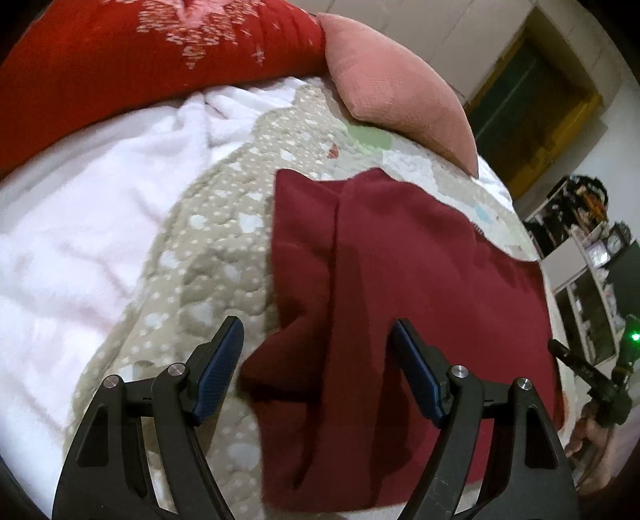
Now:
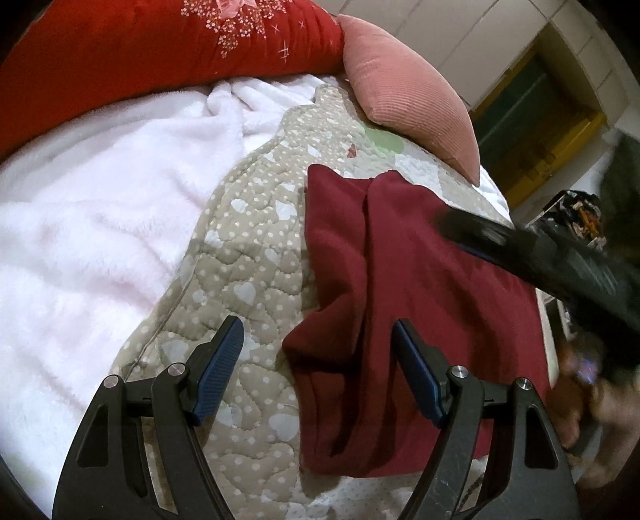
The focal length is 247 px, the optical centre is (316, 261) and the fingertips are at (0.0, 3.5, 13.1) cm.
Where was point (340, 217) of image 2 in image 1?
[304, 225]
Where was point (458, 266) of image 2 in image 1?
[451, 266]
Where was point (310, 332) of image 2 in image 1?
[268, 357]
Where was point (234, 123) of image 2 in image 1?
[197, 135]
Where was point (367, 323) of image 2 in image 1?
[327, 345]
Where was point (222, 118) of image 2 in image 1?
[187, 131]
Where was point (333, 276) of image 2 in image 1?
[291, 293]
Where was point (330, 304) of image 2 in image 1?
[288, 325]
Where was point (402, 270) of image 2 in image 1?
[376, 278]
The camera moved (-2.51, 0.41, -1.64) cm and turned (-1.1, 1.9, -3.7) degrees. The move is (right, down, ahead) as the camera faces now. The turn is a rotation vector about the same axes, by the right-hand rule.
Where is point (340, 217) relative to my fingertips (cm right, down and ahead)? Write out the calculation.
Match in image 1: (304, 225)
Lens distortion: small
Without the rotation = (304, 225) rotated by (1.1, -1.9, 3.7) degrees = (298, 219)
Parallax in x = 298 - 340 = -42 px
Pixels from centre = 298 - 316 = -18 px
Depth = (focal length * move right - pixels from centre * move ahead) / parallax = (247 * (-2.51) - (-18) * (-1.64)) / (-42) = (-619.97 - 29.52) / (-42) = -649.49 / (-42) = 15.5 cm
Right of the camera = (x - centre x) * depth / focal length = (340 - 316) * 15.5 / 247 = 1.5 cm
Down from the camera = (y - centre y) * depth / focal length = (217 - 261) * 15.5 / 247 = -2.8 cm
Offset = (right, down, depth) - fingertips = (1.5, -2.8, 15.5) - (0.0, 3.5, 13.1) = (1.5, -6.3, 2.4) cm
Between the fingers? no
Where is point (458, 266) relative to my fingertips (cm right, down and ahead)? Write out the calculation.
Match in image 1: (451, 266)
Lens distortion: too large to triangulate
Depth by eye ≈ 18.6 cm
Right of the camera ≈ 12.1 cm
Down from the camera ≈ 0.4 cm
Offset = (right, down, depth) - fingertips = (12.1, 0.4, 18.6) - (0.0, 3.5, 13.1) = (12.1, -3.1, 5.5) cm
Between the fingers? no
